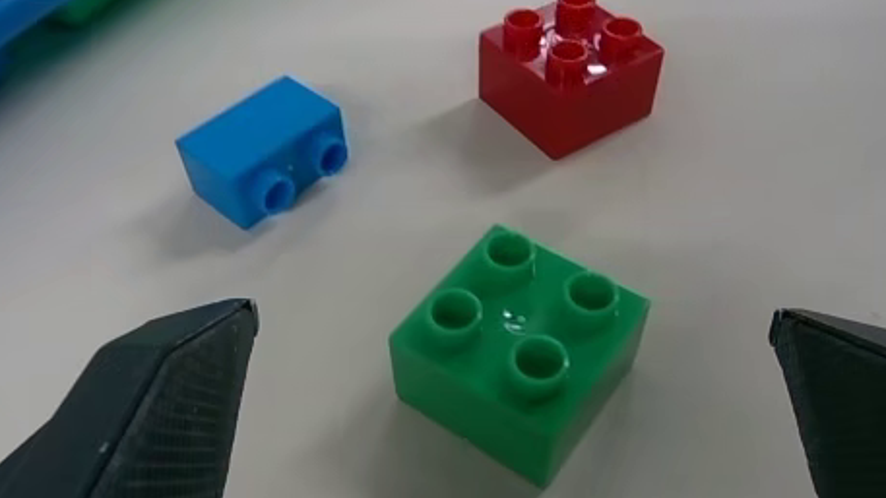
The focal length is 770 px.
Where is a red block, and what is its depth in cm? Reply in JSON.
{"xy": [569, 68], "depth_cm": 16.5}
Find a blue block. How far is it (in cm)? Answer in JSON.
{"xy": [280, 140], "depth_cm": 16.3}
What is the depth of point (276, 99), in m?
0.17
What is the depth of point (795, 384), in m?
0.10
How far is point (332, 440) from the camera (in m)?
0.13
